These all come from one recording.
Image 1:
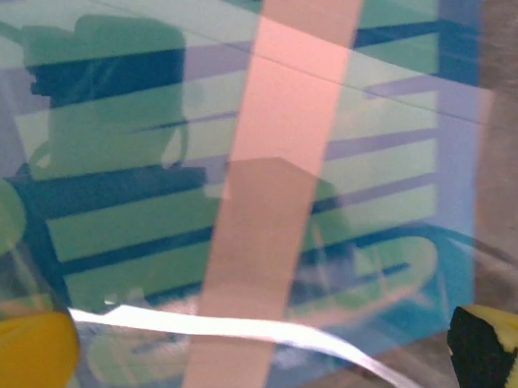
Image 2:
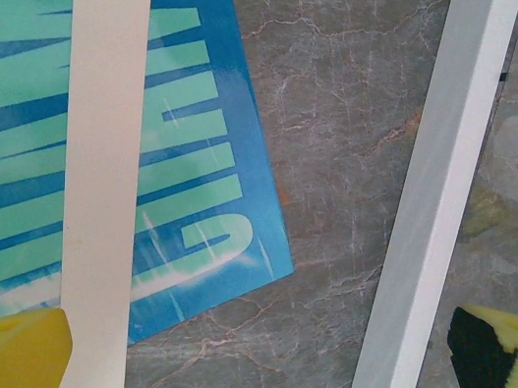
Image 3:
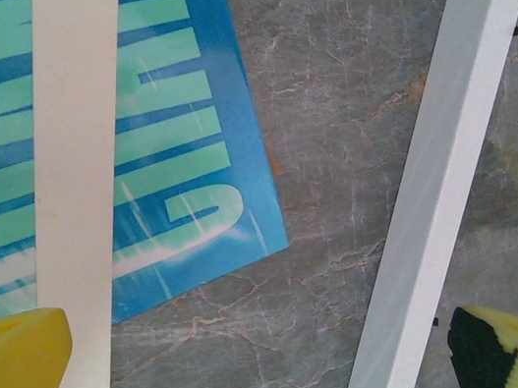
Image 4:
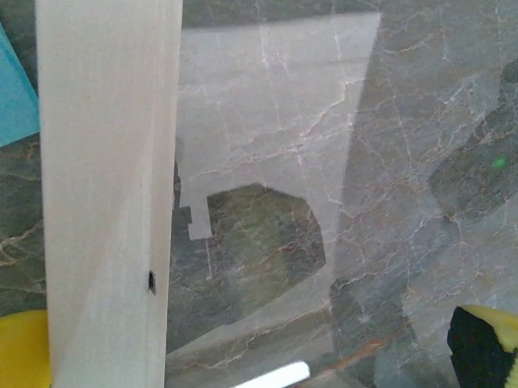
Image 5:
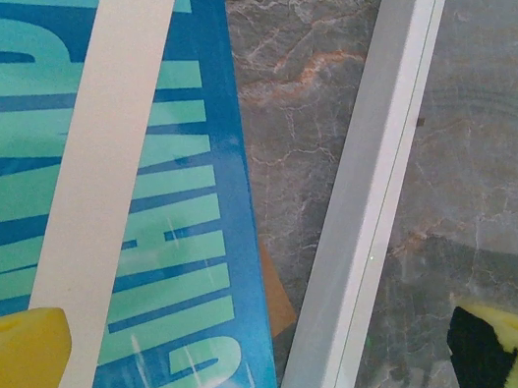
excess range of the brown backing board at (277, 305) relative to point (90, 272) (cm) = 4.2
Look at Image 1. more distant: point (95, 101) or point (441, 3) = point (441, 3)
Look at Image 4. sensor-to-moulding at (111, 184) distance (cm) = 6.6
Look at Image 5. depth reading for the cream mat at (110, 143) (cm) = 13.5
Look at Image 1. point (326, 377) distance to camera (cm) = 12.8
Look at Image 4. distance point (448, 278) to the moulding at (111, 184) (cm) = 13.6
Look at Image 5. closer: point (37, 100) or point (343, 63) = point (37, 100)
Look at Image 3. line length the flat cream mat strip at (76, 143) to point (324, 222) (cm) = 11.1
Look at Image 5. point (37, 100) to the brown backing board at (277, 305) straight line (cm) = 12.5
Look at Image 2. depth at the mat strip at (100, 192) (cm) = 14.1
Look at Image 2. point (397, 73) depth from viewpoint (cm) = 19.1
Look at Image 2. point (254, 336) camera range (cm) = 18.6
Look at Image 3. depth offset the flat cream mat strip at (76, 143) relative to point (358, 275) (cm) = -6.9
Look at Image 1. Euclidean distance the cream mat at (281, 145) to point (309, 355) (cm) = 6.9
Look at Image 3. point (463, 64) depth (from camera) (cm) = 18.2
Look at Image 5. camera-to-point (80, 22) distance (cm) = 12.8
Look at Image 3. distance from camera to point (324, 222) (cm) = 18.2
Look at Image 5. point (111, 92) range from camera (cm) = 13.4
